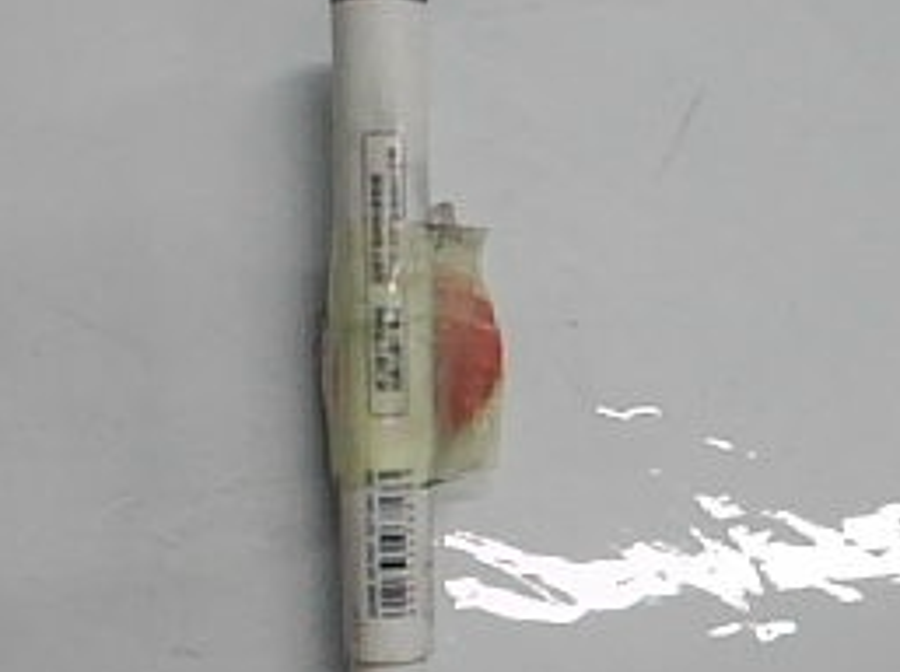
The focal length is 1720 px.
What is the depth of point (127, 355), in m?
0.287
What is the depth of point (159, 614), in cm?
28.9
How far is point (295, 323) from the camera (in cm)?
29.0
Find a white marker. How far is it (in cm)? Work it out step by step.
Pixel: (383, 274)
Opposite edges: (327, 378), (432, 378)
Span in pixels = 432 - 327 = 105 px
Real span ≈ 1.7 cm
Distance from the camera = focal length * real span / span in pixels = 1720 * 1.7 / 105 = 27.8 cm
